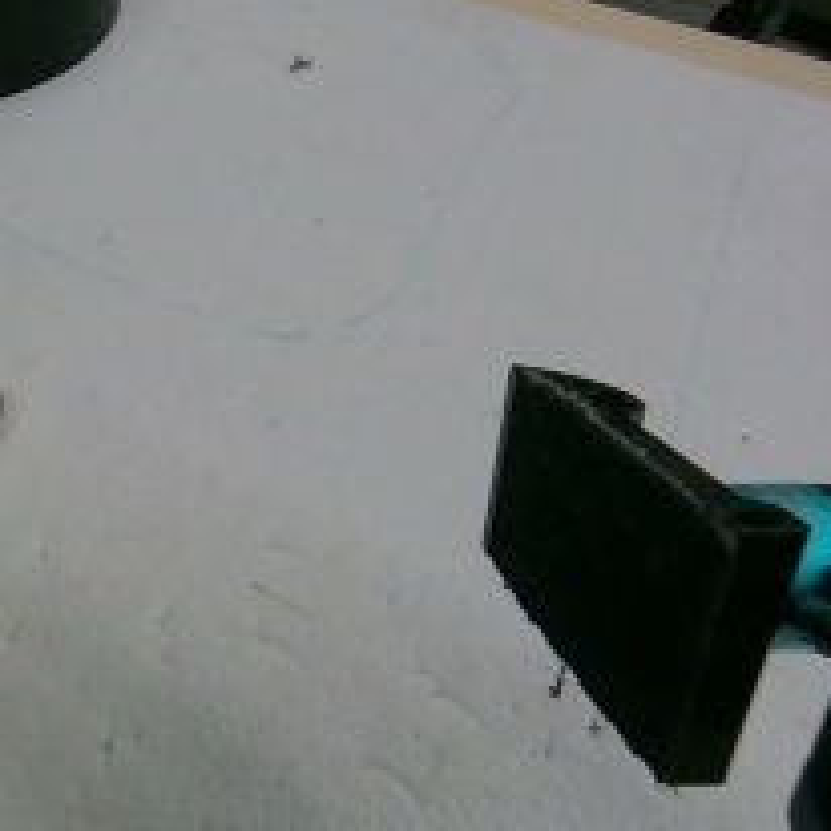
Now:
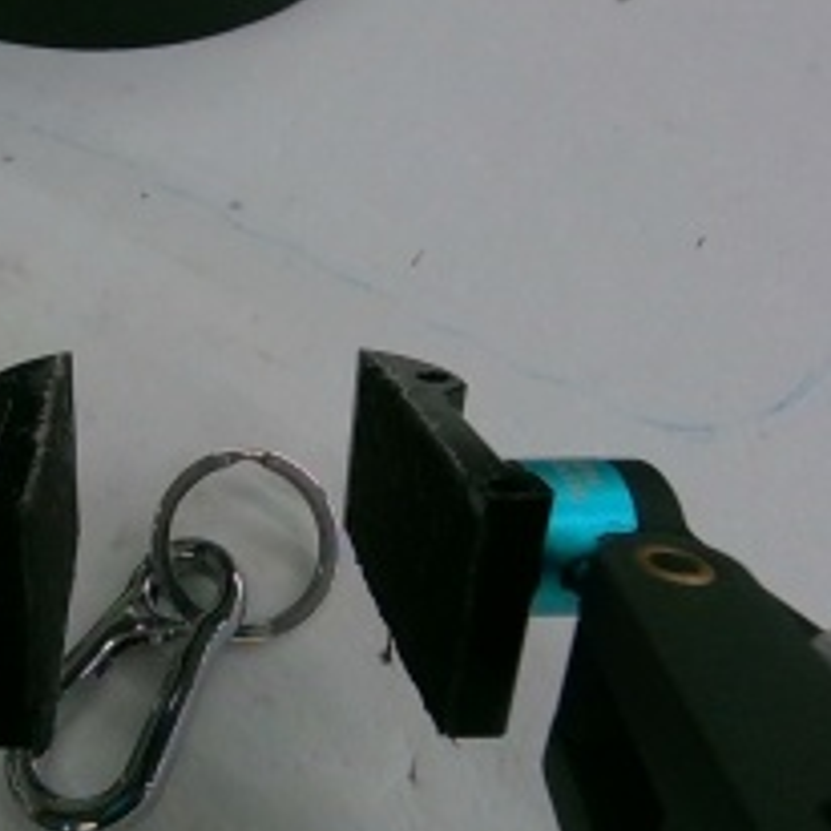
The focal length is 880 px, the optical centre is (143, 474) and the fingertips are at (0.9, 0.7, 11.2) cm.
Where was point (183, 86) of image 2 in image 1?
out of view
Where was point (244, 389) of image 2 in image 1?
out of view
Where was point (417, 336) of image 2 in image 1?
[97, 286]
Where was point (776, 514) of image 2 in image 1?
[341, 387]
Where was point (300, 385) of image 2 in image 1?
[4, 320]
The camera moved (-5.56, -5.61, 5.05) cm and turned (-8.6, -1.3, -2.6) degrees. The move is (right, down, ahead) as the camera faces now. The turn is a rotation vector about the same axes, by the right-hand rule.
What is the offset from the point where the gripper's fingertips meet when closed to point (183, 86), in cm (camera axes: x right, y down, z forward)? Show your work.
Match in image 1: out of view, so can't triangulate
Depth ≈ 19.8 cm
Right of the camera = (x - centre x) * depth / focal length = (183 - 143) * 19.8 / 880 = 0.9 cm
Down from the camera = (y - centre y) * depth / focal length = (86 - 474) * 19.8 / 880 = -8.7 cm
From the fingertips = (right, down, depth) - fingertips = (0.9, -8.7, 19.8) - (0.9, 0.7, 11.2) = (0.0, -9.4, 8.6) cm
Is that point where the fingertips would close? no
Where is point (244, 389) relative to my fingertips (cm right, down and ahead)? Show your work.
Match in image 1: out of view, so can't triangulate
Depth ≈ 15.9 cm
Right of the camera = (x - centre x) * depth / focal length = (244 - 143) * 15.9 / 880 = 1.8 cm
Down from the camera = (y - centre y) * depth / focal length = (389 - 474) * 15.9 / 880 = -1.5 cm
From the fingertips = (right, down, depth) - fingertips = (1.8, -1.5, 15.9) - (0.9, 0.7, 11.2) = (0.9, -2.2, 4.7) cm
Is that point where the fingertips would close? no
